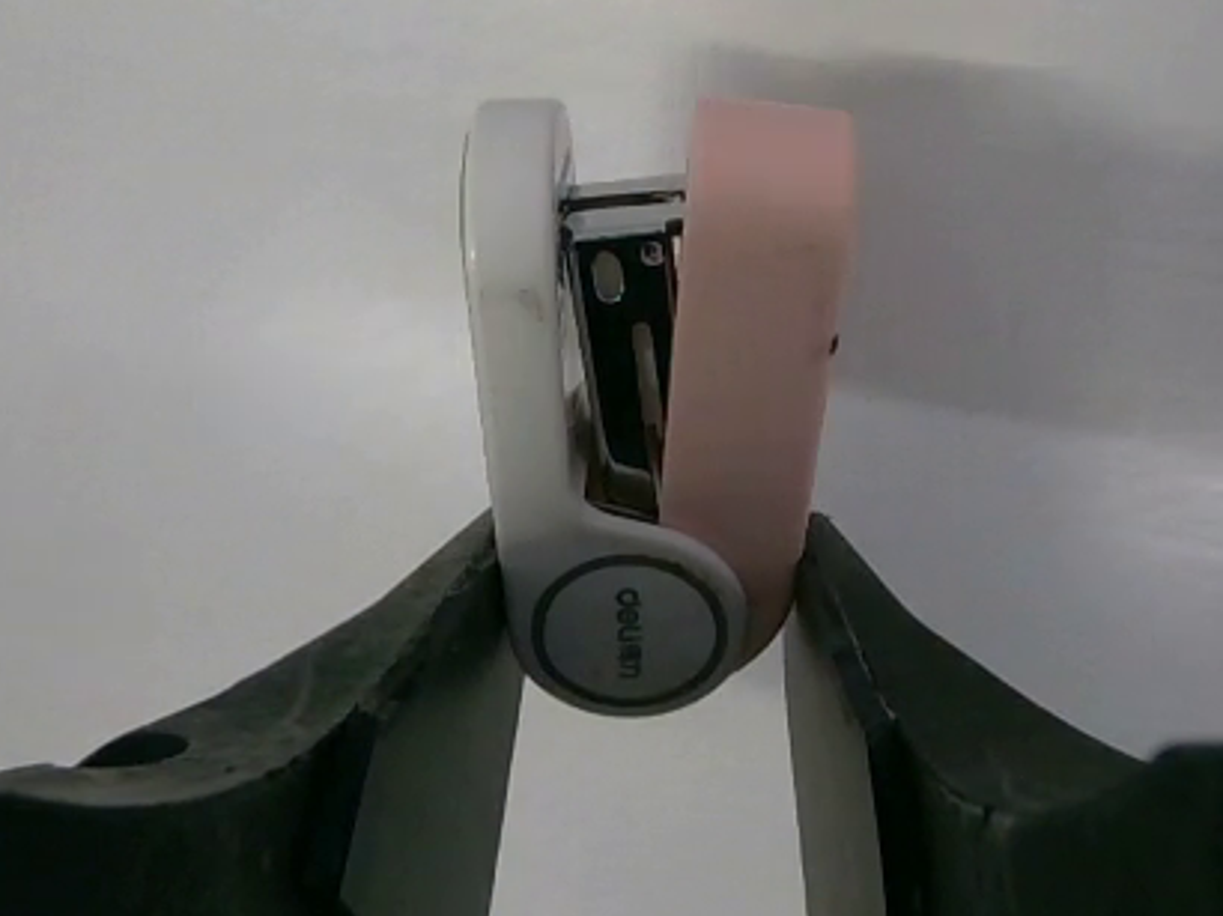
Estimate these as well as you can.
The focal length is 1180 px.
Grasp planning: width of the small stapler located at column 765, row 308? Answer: 3.4 cm
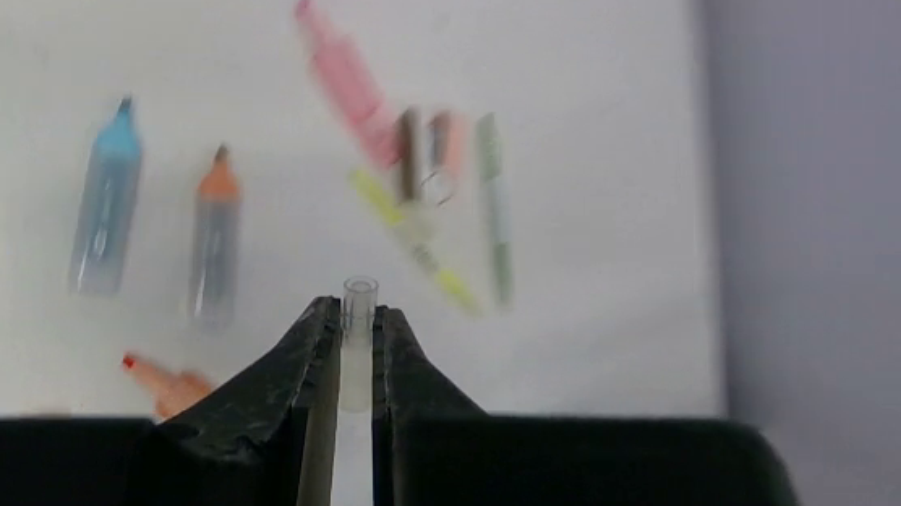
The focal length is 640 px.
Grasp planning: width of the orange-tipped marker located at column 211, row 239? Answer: 2.5 cm
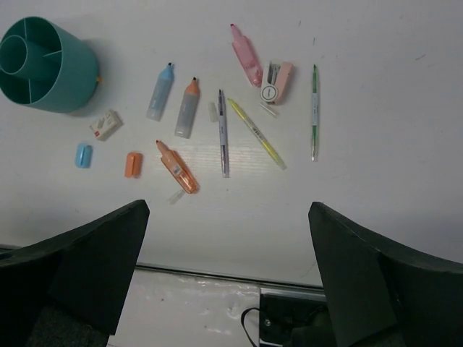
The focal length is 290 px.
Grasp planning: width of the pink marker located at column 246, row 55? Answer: 3.0 cm
